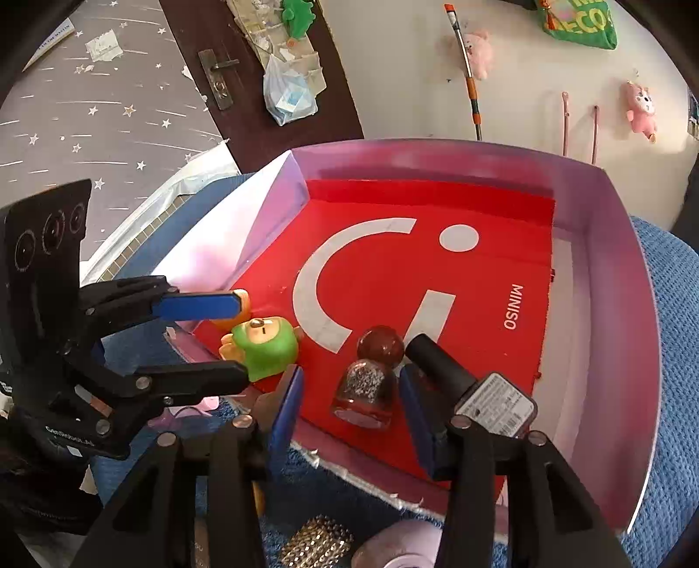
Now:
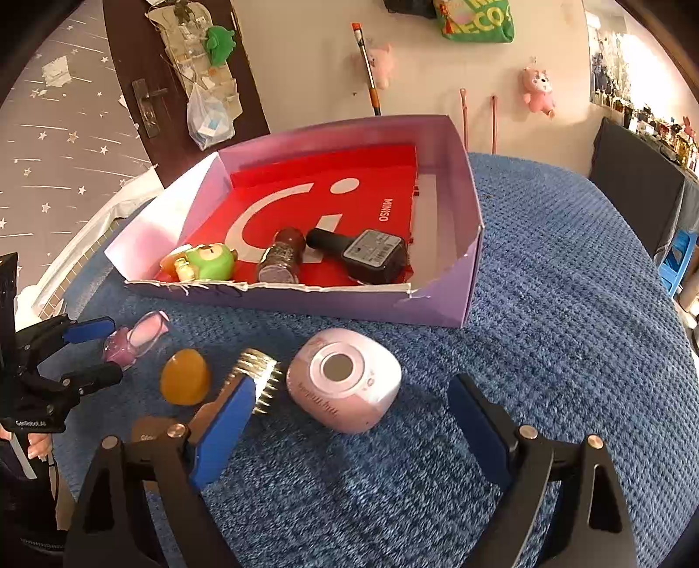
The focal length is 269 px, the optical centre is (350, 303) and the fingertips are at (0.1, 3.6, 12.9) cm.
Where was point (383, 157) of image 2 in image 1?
[510, 203]
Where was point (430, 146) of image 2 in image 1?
[566, 197]
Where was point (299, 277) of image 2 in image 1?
[389, 422]
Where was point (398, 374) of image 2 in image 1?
out of view
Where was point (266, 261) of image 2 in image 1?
[345, 396]
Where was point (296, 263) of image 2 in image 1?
[387, 394]
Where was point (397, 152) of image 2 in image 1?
[528, 201]
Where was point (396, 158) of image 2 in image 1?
[526, 210]
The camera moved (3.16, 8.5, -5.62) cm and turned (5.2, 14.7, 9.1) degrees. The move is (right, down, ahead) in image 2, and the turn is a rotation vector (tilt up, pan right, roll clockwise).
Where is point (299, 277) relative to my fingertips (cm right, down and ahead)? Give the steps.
Same point in image 1: (389, 422)
Lens distortion: small
Corrected for the turn = (389, 422) rotated by (-5.2, -14.7, -9.1) degrees = (341, 448)
Parallax in y = 448 - 277 = 171 px
Pixels from centre = 448 - 303 = 145 px
Depth = (focal length * move down - pixels from centre * move ahead) / parallax = (269 * 8.5 - 145 * (-5.62)) / 171 = (2286.5 - (-814.9)) / 171 = 3101.4 / 171 = 18.1 cm
Right of the camera = (x - centre x) * depth / focal length = (299 - 350) * 18.1 / 269 = -3.4 cm
Down from the camera = (y - centre y) * depth / focal length = (277 - 303) * 18.1 / 269 = -1.7 cm
Offset = (right, down, depth) - fingertips = (-3.4, -1.7, 18.1) - (0.1, 3.6, 12.9) = (-3.5, -5.3, 5.2) cm
Would the fingertips close on that exact spot? no
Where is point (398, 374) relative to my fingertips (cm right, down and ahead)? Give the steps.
Same point in image 1: out of view, so can't triangulate
Depth by eye: about 11.5 cm
Right of the camera = (x - centre x) * depth / focal length = (398 - 350) * 11.5 / 269 = 2.1 cm
Down from the camera = (y - centre y) * depth / focal length = (374 - 303) * 11.5 / 269 = 3.0 cm
Offset = (right, down, depth) - fingertips = (2.1, 3.0, 11.5) - (0.1, 3.6, 12.9) = (2.0, -0.6, -1.4) cm
Would the fingertips close on that exact spot? maybe
